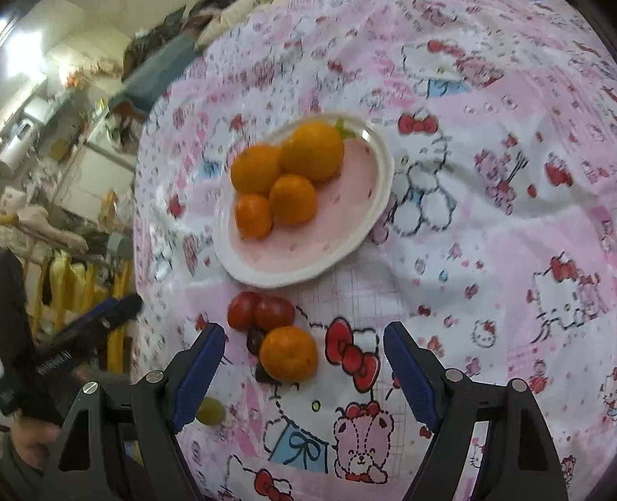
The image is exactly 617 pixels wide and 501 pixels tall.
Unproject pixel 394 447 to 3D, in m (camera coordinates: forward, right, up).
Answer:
(0.116, 0.056, -0.125)

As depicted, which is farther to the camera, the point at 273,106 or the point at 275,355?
the point at 273,106

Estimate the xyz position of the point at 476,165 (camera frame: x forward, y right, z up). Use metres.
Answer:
(0.156, 0.132, 0.068)

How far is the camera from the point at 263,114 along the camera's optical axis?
0.315m

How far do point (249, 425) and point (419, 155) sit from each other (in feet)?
0.893

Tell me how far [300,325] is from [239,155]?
180 mm

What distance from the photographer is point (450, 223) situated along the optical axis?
15.9 cm

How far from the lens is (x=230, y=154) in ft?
1.049

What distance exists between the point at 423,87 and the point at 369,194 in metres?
0.148

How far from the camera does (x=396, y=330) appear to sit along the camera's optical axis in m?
0.101

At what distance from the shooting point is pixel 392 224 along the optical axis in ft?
0.595

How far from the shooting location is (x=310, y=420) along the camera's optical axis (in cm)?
15.6

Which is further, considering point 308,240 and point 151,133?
point 151,133

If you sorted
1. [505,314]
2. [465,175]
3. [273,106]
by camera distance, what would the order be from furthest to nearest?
[273,106], [465,175], [505,314]

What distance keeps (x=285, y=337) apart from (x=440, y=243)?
0.426 ft

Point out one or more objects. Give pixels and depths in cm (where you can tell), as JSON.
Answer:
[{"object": "dark grape", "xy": [255, 339]}, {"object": "small orange", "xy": [289, 352], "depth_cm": 16.5}, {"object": "plate", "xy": [379, 182], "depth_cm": 18.8}]

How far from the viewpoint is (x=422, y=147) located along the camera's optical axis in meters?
0.183

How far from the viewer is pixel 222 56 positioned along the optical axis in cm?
43.9
